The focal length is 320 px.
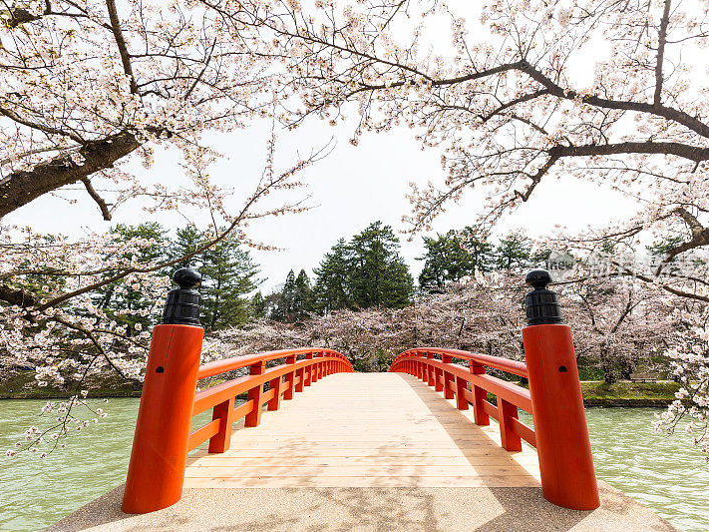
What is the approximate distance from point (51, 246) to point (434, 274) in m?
31.0

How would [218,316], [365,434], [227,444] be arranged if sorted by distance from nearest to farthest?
[227,444], [365,434], [218,316]

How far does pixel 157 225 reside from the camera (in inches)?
1137

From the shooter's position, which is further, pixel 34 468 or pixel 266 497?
pixel 34 468

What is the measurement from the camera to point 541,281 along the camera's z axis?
1.82 metres

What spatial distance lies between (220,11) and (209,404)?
3323mm

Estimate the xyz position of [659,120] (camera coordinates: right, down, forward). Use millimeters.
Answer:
(4857, -2311, 4877)

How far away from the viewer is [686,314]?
1244 cm

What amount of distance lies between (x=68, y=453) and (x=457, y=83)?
455 inches

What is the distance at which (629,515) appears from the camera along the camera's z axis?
1416 millimetres

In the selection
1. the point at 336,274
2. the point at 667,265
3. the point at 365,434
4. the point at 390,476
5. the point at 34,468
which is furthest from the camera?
the point at 336,274

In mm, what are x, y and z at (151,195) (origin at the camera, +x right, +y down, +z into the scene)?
(-3281, -1147, 5401)

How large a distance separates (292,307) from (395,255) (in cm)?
1291

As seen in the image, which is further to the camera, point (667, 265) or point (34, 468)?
point (34, 468)

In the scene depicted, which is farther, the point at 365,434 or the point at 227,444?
the point at 365,434

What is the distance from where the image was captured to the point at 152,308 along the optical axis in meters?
6.41

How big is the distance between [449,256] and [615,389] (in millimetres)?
19891

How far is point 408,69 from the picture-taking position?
3851mm

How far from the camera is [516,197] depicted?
524 cm

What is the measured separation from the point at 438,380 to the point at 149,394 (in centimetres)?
522

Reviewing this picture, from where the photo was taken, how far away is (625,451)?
24.4ft

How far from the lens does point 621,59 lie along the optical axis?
160 inches

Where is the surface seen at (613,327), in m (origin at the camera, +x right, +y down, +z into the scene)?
(12.60, 3.00, 14.99)
